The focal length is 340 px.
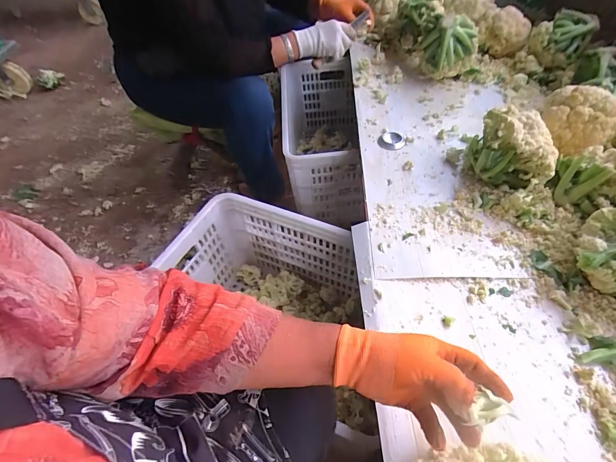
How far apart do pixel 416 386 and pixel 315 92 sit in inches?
43.58

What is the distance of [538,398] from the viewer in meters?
0.429

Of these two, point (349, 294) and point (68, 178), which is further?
point (68, 178)

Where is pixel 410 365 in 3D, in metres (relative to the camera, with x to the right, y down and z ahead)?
(0.100, 0.129, 0.315)

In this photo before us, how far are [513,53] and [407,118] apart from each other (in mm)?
457

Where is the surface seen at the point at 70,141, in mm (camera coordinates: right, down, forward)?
(-945, -361, 1443)

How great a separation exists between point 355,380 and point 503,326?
0.984 ft

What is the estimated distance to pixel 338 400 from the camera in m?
0.703

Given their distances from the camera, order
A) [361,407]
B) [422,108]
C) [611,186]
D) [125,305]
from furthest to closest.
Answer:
[422,108], [361,407], [611,186], [125,305]

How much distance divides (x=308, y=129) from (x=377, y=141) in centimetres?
58.3

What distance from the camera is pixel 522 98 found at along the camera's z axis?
2.820 ft

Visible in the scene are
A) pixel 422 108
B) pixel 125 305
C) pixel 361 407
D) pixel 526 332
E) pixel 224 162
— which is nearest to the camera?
pixel 125 305

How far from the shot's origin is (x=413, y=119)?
82.1 cm

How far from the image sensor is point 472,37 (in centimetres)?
85.2

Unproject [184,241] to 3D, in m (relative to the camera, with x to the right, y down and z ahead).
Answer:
(-0.255, 0.022, 0.728)

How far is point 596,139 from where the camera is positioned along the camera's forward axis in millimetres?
607

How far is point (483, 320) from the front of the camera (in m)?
0.506

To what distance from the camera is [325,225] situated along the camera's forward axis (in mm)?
722

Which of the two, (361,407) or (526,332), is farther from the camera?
(361,407)

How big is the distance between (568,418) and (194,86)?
38.87 inches

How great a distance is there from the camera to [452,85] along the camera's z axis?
0.903m

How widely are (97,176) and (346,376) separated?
4.272ft

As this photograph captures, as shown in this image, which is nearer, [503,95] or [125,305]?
[125,305]
